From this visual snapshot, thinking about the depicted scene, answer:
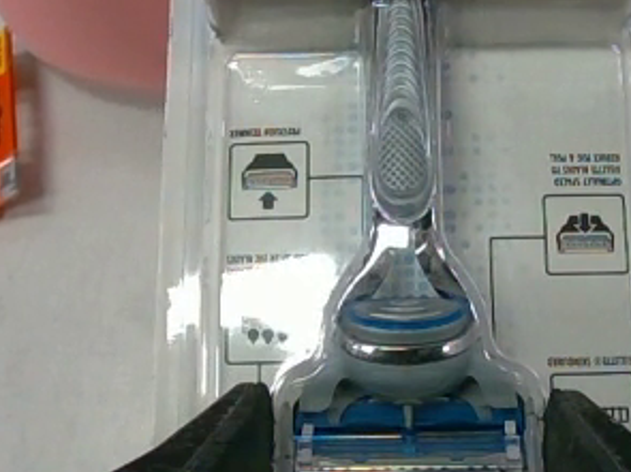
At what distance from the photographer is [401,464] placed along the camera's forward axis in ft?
0.468

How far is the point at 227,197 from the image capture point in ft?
0.533

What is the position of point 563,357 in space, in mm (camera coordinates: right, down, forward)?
(45, 22, 149)

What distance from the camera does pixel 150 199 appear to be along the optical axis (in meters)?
0.445

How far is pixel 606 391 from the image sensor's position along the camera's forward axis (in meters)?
0.148

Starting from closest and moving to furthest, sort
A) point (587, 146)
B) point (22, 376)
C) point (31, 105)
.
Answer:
point (587, 146)
point (22, 376)
point (31, 105)

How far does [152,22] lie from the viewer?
44.4cm

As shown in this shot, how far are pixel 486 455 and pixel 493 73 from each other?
72mm

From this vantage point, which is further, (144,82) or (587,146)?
(144,82)

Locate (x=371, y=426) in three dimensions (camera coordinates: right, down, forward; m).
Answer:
(0.010, 0.033, 0.143)

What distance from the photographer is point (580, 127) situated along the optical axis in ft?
0.517

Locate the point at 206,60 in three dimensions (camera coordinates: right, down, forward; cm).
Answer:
(-2.1, -3.4, 17.0)

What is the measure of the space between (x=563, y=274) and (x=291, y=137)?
5.8cm

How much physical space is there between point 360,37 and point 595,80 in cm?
4.6

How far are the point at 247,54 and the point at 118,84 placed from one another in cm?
28.5

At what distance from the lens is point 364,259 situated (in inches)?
5.81

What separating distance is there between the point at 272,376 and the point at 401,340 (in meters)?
0.029

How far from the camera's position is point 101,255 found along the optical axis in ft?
1.448

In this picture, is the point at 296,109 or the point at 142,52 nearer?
the point at 296,109

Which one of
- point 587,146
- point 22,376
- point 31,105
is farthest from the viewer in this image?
point 31,105

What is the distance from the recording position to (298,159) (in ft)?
0.536

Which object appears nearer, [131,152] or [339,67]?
[339,67]
